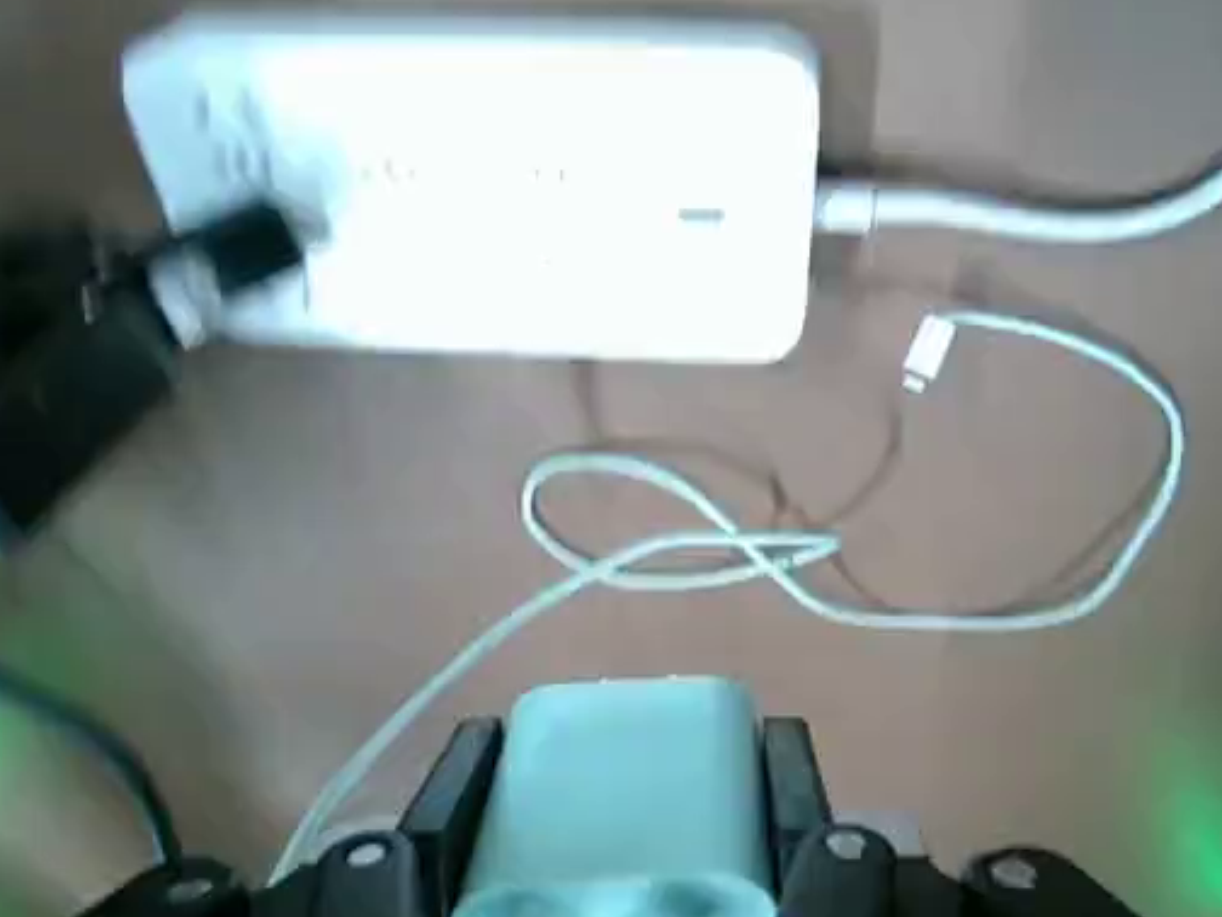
<question>Compared with the teal phone charger, is the strip closer to the camera or farther from it?</question>
<answer>farther</answer>
<question>Is the strip too wide to fit between the fingers when they open to 6 cm? Answer yes or no.</question>
<answer>yes</answer>
<question>To get to the teal phone charger, what vertical direction in the photo does the strip need to move in?</question>
<answer>down</answer>
